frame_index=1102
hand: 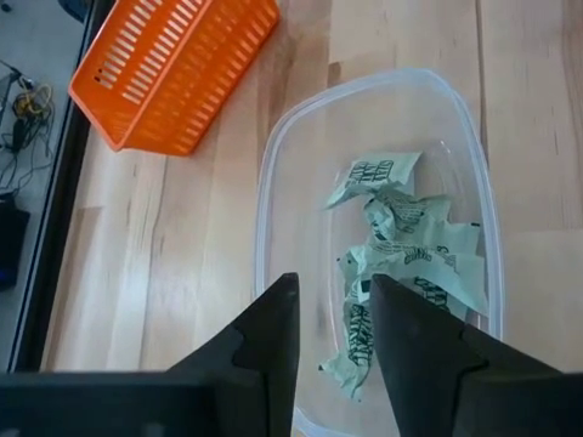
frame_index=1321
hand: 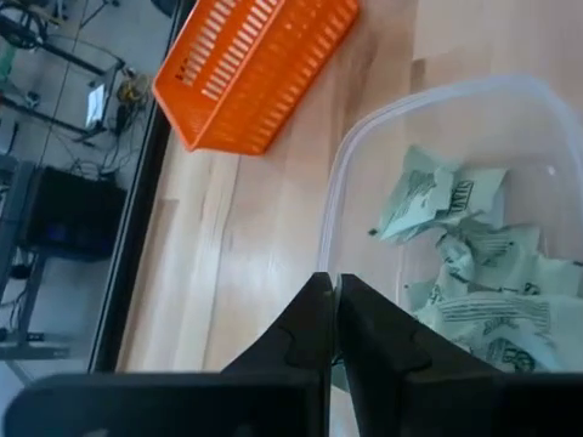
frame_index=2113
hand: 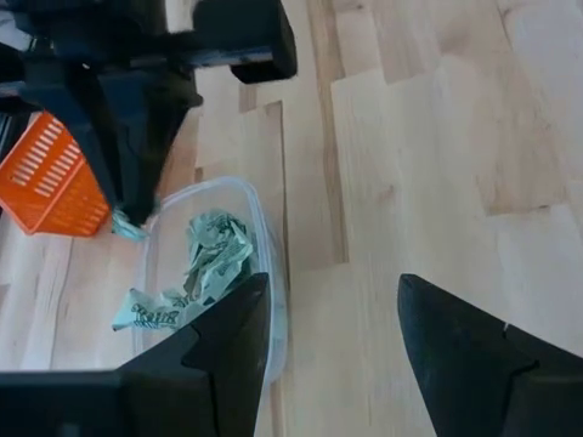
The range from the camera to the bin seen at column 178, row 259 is 13in.
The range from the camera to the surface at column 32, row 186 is 16in.
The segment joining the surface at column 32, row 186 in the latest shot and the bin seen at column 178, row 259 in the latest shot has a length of 8in.
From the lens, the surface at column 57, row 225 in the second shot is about 98in away.
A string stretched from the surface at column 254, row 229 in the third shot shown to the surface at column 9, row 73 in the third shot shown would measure 6in.
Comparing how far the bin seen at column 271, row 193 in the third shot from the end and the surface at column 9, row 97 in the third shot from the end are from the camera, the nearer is the bin seen at column 271, row 193 in the third shot from the end.
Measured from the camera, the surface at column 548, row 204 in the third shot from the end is 6in away.
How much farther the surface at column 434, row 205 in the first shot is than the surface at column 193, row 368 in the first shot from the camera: 5in.
